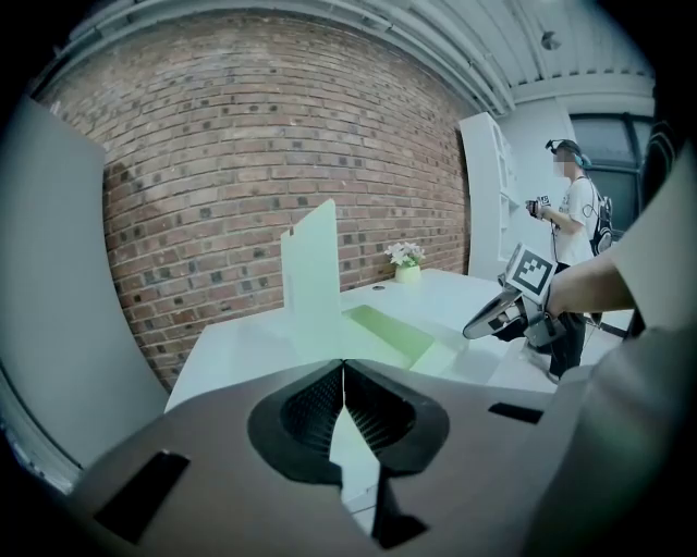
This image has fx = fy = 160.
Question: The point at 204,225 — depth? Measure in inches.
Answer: 18.2

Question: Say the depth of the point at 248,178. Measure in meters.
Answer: 0.497

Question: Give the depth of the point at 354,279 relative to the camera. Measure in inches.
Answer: 31.1

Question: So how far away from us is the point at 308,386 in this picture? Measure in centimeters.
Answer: 6.9

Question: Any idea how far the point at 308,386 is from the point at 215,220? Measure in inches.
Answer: 25.8

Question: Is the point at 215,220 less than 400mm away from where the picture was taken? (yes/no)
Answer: no

